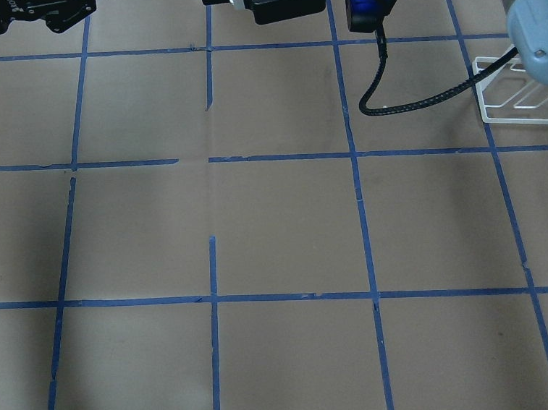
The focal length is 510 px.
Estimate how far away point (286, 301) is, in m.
0.777
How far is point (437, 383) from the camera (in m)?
0.721
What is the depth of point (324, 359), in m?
0.742
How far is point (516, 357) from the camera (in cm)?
73.2
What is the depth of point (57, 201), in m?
0.869
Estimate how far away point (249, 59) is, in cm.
96.5
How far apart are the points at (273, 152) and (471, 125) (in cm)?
34.8
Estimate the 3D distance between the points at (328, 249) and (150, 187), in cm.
31.1
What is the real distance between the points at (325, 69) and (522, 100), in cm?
34.3
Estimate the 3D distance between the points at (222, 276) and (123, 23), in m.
0.550
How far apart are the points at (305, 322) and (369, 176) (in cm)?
27.2
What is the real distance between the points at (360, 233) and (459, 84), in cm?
34.3
